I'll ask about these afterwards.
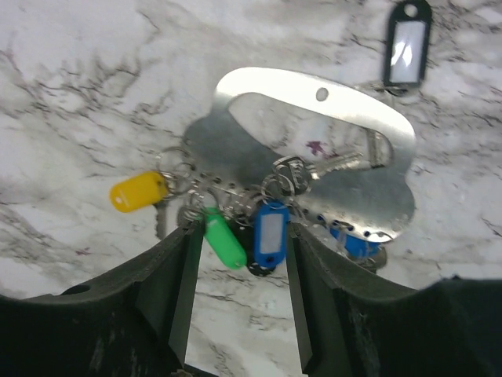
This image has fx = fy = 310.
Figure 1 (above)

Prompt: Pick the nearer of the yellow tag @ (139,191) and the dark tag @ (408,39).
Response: The dark tag

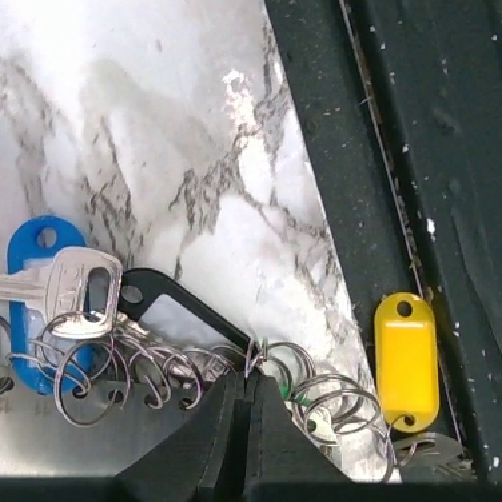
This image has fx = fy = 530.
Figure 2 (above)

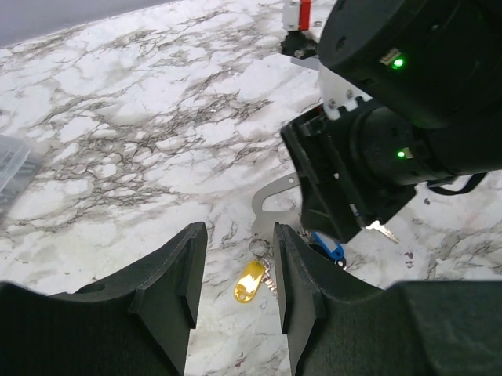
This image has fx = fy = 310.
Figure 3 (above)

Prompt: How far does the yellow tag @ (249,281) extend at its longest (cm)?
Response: ~5.0 cm

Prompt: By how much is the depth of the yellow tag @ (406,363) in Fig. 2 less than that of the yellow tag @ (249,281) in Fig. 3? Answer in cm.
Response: 16.2 cm

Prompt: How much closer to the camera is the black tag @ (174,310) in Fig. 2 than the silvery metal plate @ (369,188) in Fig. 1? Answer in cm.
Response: 3.6 cm

